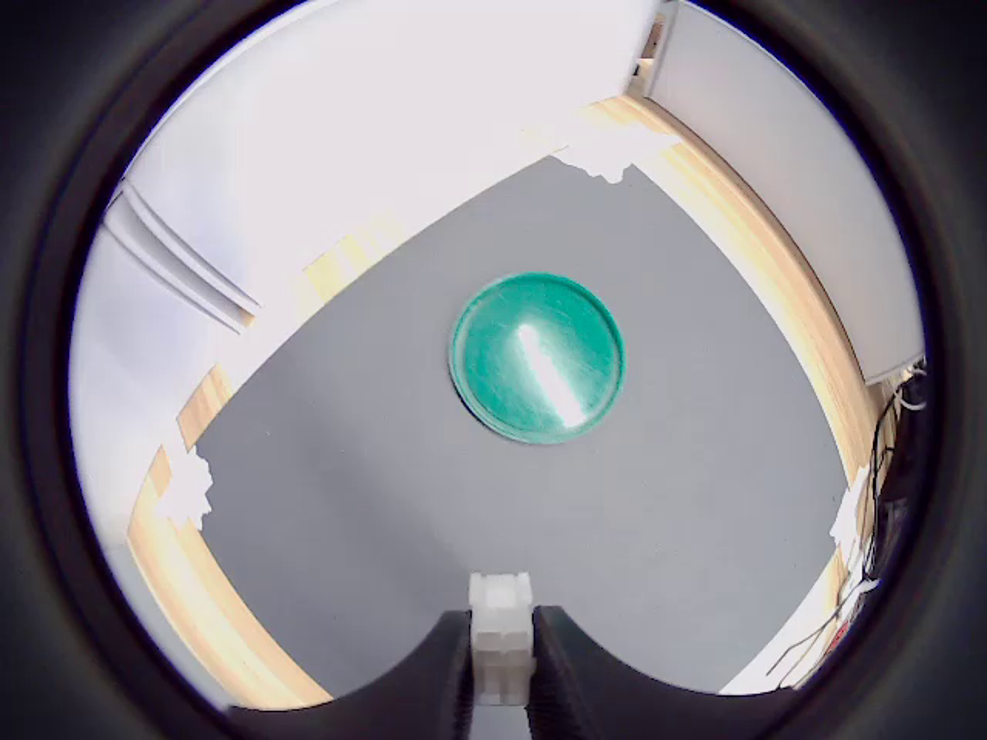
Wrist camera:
Prompt: Could you tell me the width of the green lid?
Response: 8.6 centimetres.

Prompt: how far away is the green lid from the camera in this shot
Response: 21.8 centimetres.

